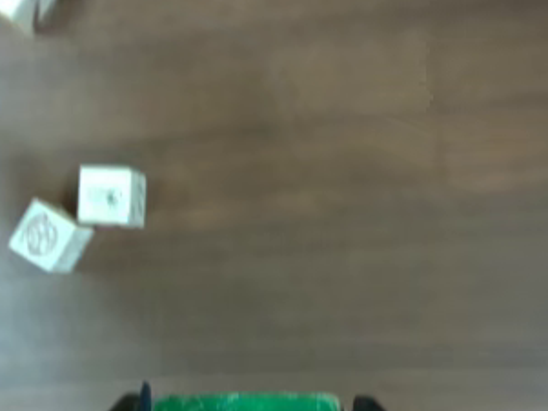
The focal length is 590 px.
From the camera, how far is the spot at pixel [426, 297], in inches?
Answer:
12.9
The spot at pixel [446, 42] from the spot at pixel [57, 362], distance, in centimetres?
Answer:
29.3
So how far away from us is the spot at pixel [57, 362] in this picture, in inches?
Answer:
13.4
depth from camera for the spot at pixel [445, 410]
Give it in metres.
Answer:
0.321
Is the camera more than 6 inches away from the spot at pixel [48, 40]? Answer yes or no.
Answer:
Yes
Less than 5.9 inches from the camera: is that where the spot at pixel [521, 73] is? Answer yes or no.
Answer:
No
